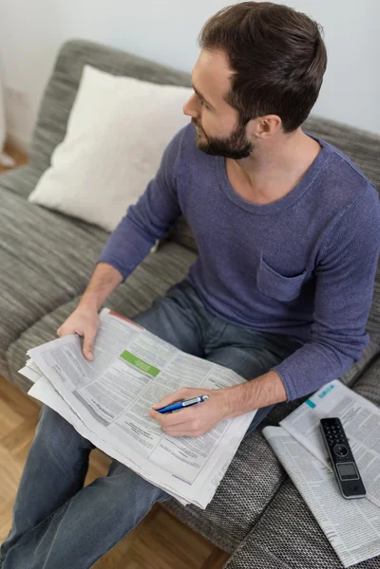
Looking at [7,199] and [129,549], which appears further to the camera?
[7,199]

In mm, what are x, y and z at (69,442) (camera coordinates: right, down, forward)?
(-244, 322, 1060)

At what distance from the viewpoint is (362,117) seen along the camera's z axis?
159 centimetres

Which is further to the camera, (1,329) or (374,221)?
(1,329)

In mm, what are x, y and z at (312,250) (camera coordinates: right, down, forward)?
(262, -72, 1119)

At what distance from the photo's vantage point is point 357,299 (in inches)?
43.3

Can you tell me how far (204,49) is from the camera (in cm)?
98

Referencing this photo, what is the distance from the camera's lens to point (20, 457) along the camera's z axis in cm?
147

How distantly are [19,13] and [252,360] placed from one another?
6.79ft

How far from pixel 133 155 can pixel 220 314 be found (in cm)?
65

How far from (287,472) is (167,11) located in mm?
1620

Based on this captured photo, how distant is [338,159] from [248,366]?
19.9 inches

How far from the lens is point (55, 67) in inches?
78.1

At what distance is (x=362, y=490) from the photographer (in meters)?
1.05

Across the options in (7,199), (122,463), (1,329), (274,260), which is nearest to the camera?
(122,463)

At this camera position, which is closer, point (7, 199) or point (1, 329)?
point (1, 329)

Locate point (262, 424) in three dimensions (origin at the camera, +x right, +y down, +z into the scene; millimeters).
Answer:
(169, 326, 1214)

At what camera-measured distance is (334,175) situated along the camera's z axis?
1.08 meters

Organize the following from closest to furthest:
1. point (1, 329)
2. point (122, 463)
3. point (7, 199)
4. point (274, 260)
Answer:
point (122, 463), point (274, 260), point (1, 329), point (7, 199)

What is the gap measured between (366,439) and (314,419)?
118mm

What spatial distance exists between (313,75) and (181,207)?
47 cm

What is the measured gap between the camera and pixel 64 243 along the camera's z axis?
1.70m

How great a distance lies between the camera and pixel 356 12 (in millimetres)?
1465
